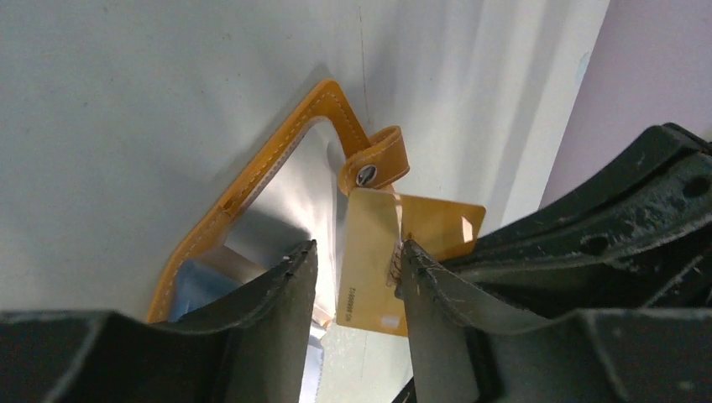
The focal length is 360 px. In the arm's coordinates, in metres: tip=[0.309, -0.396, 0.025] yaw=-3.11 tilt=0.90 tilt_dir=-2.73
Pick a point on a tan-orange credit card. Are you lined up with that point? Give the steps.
Tan-orange credit card: pixel (389, 217)
Going straight down, the gripper lands at: (346, 243)
Gap right in the image ≈ 0.012 m
Gap up in the image ≈ 0.013 m
Image right, in the arm's axes = (cos(yaw), sin(yaw)) = (cos(-3.11), sin(-3.11)) = (-1.000, -0.032)
Image up, in the arm's axes = (-sin(yaw), cos(yaw)) = (0.032, -1.000)
Move = gap right × image right + gap up × image up = 0.012 × (-1.000, -0.032) + 0.013 × (0.032, -1.000) = (-0.012, -0.013) m
Goal = tip + move = (0.309, -0.396) + (-0.012, -0.013) = (0.297, -0.409) m
Length of the move = √((-0.012)² + (-0.013)²) = 0.018 m
Lined up (within 0.02 m)? 0.018 < 0.02, so yes
